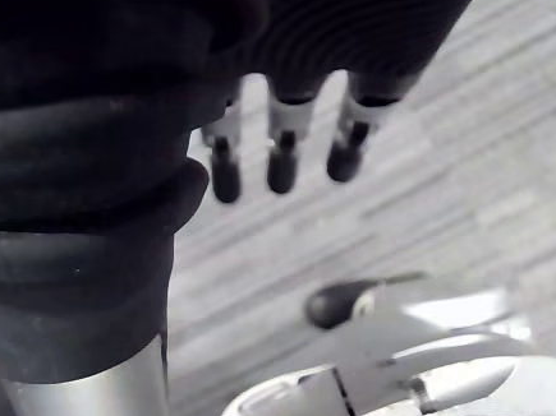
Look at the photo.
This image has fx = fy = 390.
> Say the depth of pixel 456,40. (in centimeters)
62.6 centimeters
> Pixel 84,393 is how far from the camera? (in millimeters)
65 millimeters
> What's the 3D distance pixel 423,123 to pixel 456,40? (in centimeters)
14.0 centimeters
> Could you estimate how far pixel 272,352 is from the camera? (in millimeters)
593 millimeters
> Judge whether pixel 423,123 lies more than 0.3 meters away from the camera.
yes
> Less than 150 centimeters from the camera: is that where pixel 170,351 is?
yes
